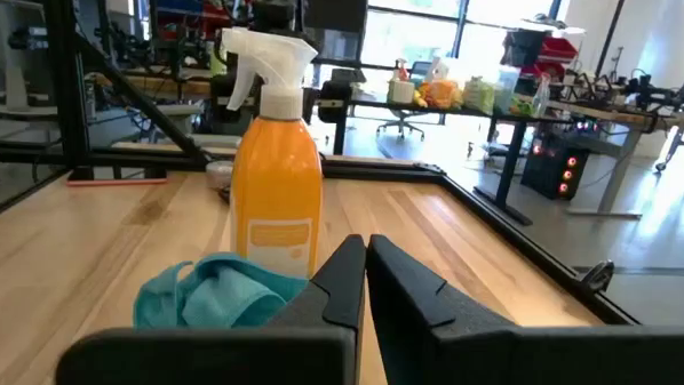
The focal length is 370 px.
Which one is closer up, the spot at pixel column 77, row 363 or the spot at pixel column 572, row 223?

spot at pixel column 77, row 363

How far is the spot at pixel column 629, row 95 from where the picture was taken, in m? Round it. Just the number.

2.9

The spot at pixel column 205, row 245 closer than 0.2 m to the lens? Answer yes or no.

no

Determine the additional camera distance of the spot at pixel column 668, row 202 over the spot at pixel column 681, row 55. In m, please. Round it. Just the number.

0.6

